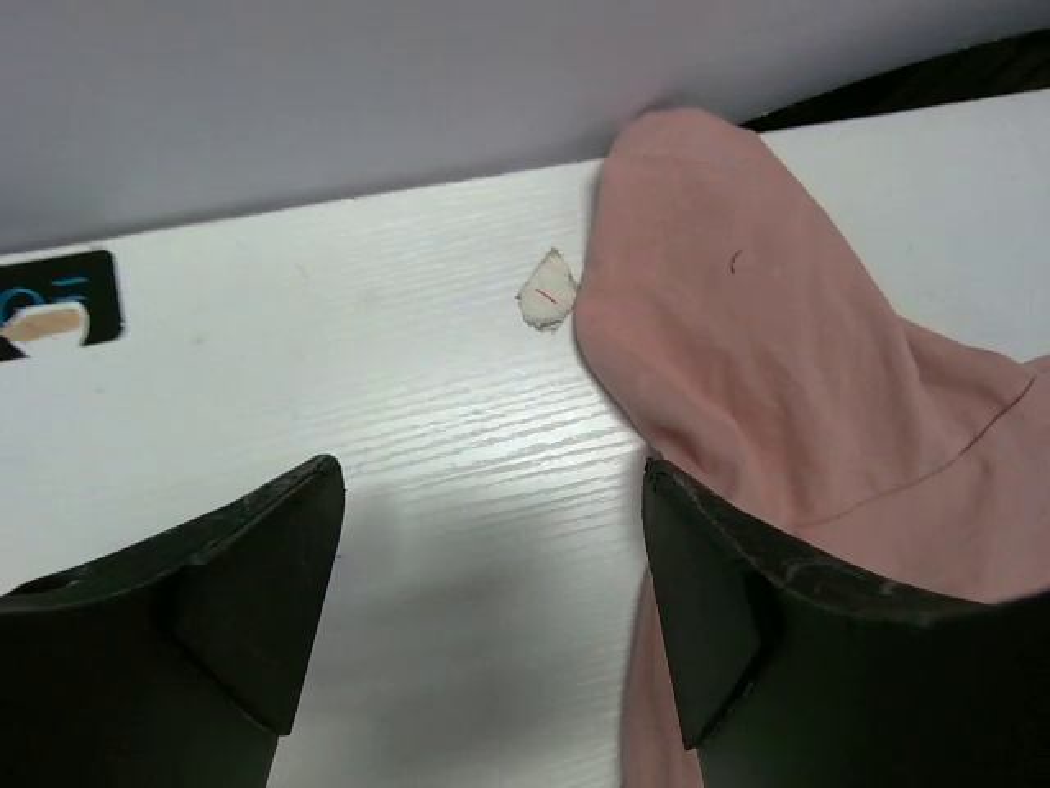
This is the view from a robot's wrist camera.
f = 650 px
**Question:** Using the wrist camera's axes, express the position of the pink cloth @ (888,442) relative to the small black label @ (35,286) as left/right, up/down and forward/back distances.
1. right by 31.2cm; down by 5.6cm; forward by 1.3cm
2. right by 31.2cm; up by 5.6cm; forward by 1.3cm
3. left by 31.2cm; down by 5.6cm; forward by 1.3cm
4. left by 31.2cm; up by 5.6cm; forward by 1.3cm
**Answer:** 1

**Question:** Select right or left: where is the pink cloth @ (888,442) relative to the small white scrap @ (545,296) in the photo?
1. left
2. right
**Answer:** 2

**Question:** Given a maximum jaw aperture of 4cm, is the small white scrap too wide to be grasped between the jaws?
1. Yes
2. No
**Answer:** 2

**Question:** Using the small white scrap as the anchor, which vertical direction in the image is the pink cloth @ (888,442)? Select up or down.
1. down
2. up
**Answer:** 1

